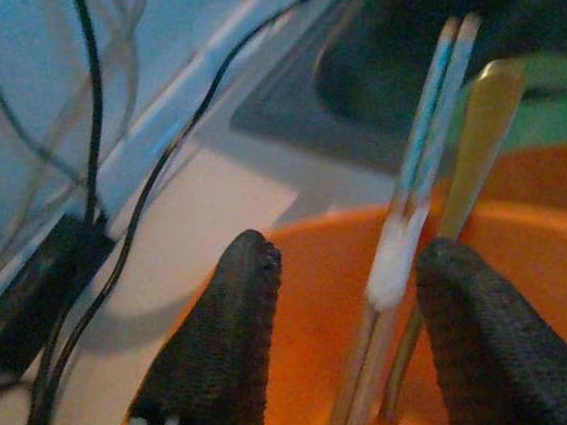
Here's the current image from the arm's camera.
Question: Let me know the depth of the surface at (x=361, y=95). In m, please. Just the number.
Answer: 0.415

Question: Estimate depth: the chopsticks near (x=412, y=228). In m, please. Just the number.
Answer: 0.133

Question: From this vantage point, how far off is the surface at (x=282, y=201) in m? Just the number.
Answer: 0.305

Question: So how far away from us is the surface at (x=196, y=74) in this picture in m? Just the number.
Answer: 0.437

